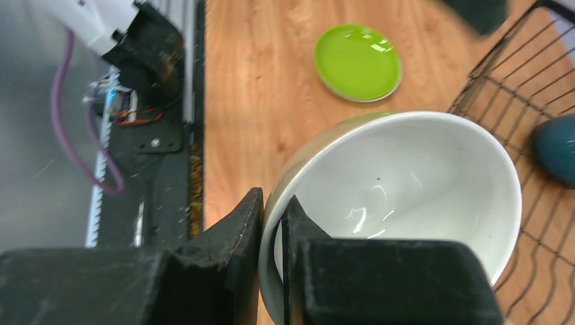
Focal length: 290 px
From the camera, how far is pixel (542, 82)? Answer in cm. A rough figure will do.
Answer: 54 cm, roughly.
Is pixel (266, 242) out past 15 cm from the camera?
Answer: No
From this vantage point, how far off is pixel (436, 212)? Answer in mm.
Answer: 159 mm, roughly.
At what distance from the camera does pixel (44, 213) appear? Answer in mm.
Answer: I'd say 385 mm.
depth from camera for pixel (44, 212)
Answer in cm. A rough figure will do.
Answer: Roughly 39 cm from the viewpoint.
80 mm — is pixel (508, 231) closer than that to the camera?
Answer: No
